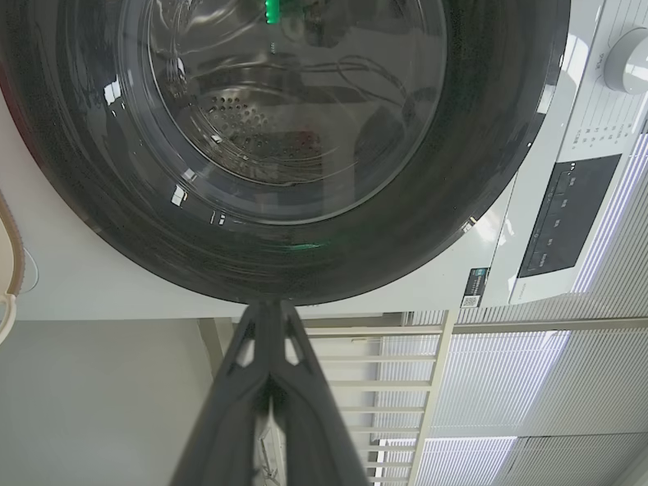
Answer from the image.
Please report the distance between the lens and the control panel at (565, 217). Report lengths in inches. About 17.9 in.
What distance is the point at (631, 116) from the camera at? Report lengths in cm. Around 39.3 cm.
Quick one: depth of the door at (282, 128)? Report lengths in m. Its depth is about 0.410 m.
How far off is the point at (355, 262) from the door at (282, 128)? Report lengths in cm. Somewhere around 15.9 cm.
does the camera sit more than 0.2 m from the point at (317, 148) yep
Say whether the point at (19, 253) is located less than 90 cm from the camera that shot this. yep
